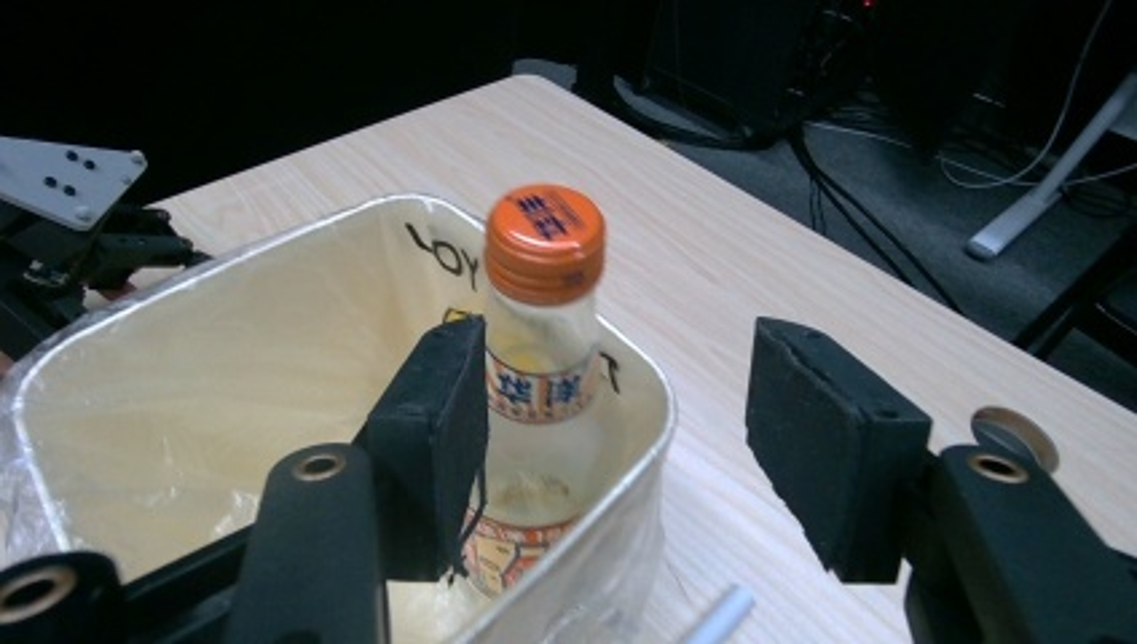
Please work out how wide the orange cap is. 2.6 centimeters
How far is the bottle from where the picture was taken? 16.8 centimeters
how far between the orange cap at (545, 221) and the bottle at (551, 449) 6.9 centimeters
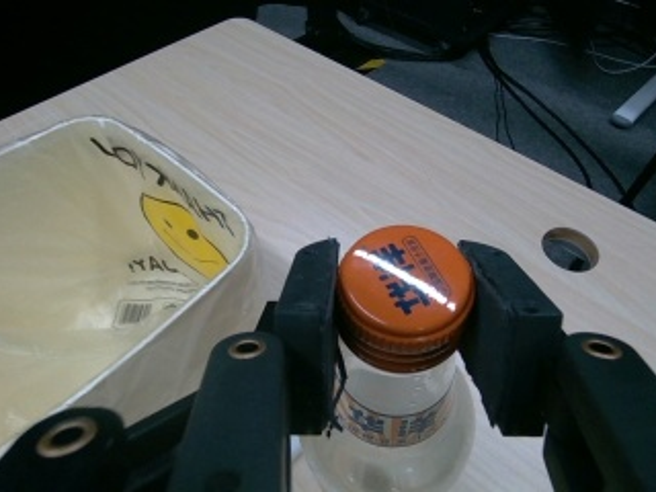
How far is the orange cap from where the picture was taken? 8.7 centimeters
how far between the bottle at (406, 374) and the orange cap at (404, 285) 1.7 centimeters
